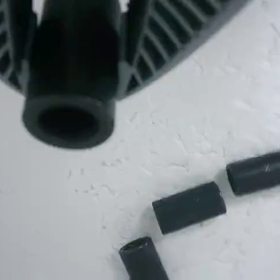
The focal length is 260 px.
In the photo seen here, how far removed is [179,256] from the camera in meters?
0.259

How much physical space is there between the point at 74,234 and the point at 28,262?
0.172 feet

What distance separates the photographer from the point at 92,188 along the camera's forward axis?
0.270m

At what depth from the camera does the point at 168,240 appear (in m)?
0.261

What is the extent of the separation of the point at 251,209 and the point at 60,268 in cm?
19.4

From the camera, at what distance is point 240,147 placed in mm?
267

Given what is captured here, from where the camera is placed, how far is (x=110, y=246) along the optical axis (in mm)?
262

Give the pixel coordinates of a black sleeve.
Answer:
(70, 94)

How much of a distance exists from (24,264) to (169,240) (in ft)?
0.478

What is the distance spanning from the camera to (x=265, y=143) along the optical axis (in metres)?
0.266

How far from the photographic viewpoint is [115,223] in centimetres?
26.5

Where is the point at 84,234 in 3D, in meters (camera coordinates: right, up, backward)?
(-0.055, -0.094, -0.265)

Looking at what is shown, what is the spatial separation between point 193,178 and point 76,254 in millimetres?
138

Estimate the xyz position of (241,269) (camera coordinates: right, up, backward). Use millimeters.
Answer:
(96, -121, -256)

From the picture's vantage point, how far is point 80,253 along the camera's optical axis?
0.263 m
